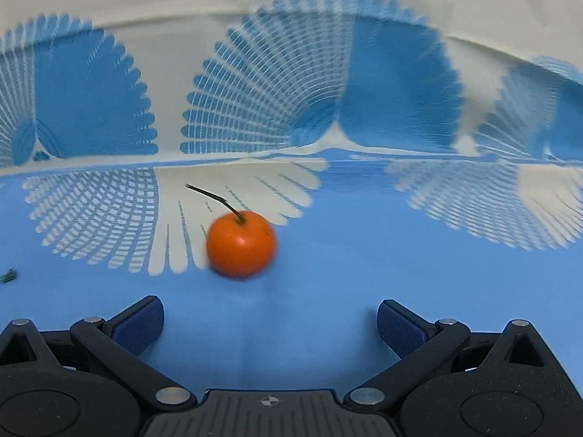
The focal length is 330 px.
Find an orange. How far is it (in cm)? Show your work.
Position in the image: (238, 247)
Opposite edges: (206, 250), (275, 239)
Span in the image = √((275 - 206)² + (250 - 239)²) = 70 px
Actual span ≈ 3.8 cm
Depth = focal length × actual span / span in the image = 330 × 3.8 / 70 = 17.9 cm
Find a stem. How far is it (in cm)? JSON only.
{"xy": [241, 220], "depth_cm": 17.6}
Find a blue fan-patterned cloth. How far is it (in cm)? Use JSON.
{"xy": [327, 114], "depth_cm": 27.8}
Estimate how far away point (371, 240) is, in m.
0.197
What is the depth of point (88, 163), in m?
0.276
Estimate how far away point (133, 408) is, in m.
0.051
